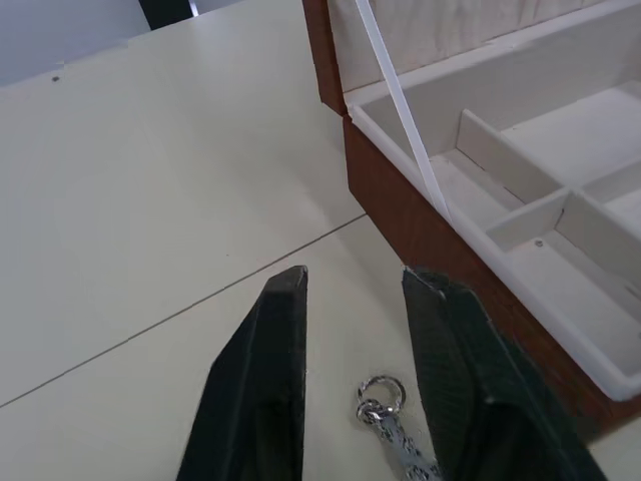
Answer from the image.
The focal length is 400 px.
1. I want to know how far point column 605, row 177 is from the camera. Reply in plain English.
The distance from the camera to point column 605, row 177 is 0.198 meters.
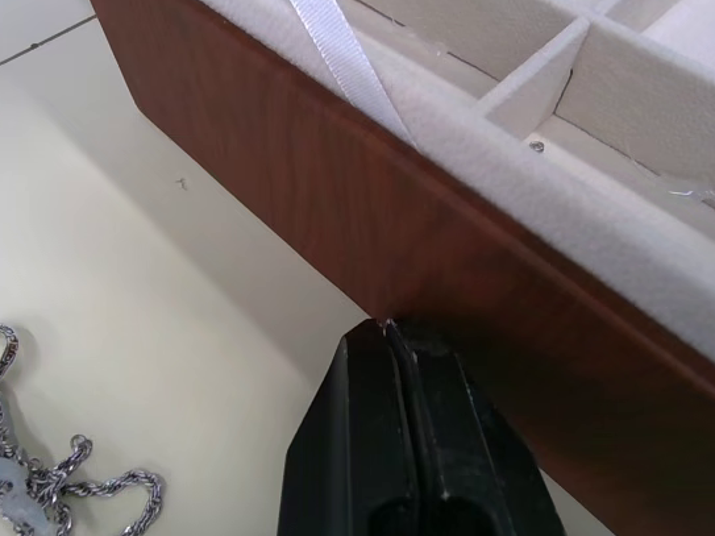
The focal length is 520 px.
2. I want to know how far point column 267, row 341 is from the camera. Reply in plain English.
The distance from the camera to point column 267, row 341 is 0.108 meters.
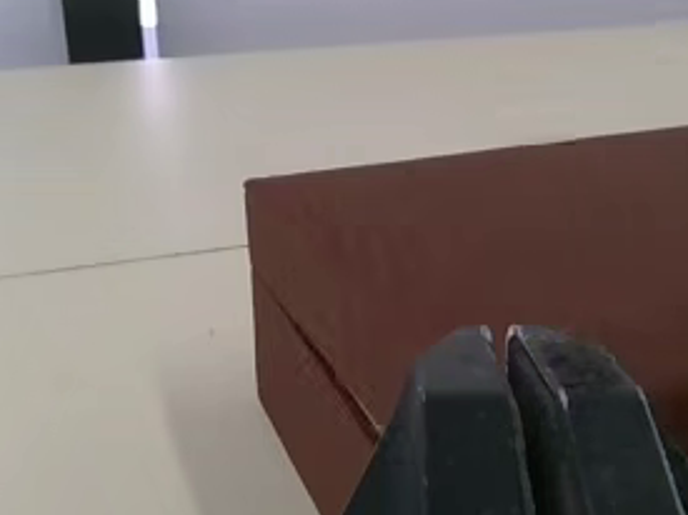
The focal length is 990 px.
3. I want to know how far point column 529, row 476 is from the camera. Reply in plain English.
The distance from the camera to point column 529, row 476 is 0.070 meters.
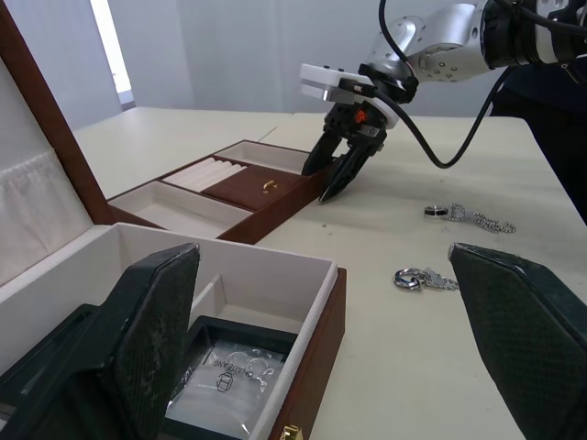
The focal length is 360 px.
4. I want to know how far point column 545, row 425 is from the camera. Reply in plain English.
The distance from the camera to point column 545, row 425 is 0.065 meters.
